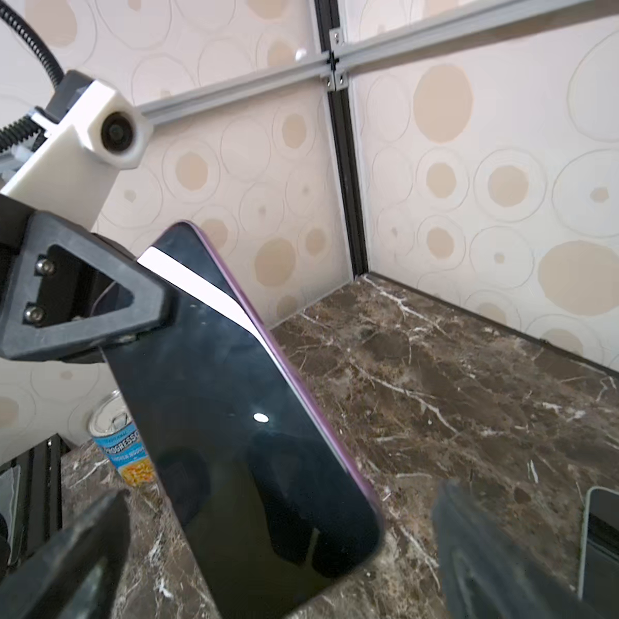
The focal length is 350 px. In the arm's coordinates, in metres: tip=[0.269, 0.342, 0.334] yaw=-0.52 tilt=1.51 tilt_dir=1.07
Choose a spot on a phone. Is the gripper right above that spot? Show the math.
Phone: at (269, 493)
Spot straight below the gripper: (306, 577)
Offset right in the picture: about -0.009 m
Offset up in the picture: about 0.019 m
Picture right, in the arm's axes = (cos(yaw), sin(yaw)) = (cos(-0.52), sin(-0.52)) = (0.868, -0.497)
Picture up, in the arm's axes = (-sin(yaw), cos(yaw)) = (0.497, 0.868)
Move = offset right * picture right + offset up * picture up = -0.009 * (0.868, -0.497) + 0.019 * (0.497, 0.868) = (0.002, 0.021) m
Target = tip + move = (0.269, 0.342) + (0.002, 0.021) = (0.271, 0.363) m
Length of the move = sqrt(0.002^2 + 0.021^2) = 0.021 m
Lined up (within 0.02 m)? 0.021 >= 0.02, so no
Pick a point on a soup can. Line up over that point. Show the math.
Soup can: at (114, 433)
Spot straight below the gripper: (306, 577)
Offset right in the picture: about -0.269 m
Offset up in the picture: about 0.253 m
Picture right, in the arm's axes = (cos(yaw), sin(yaw)) = (cos(-0.52), sin(-0.52)) = (0.868, -0.497)
Picture up, in the arm's axes = (-sin(yaw), cos(yaw)) = (0.497, 0.868)
Move = offset right * picture right + offset up * picture up = -0.269 * (0.868, -0.497) + 0.253 * (0.497, 0.868) = (-0.108, 0.353) m
Target = tip + move = (0.269, 0.342) + (-0.108, 0.353) = (0.161, 0.695) m
Length of the move = sqrt((-0.108)^2 + 0.353^2) = 0.369 m
Lined up before the move (within 0.02 m)? 0.369 >= 0.02, so no
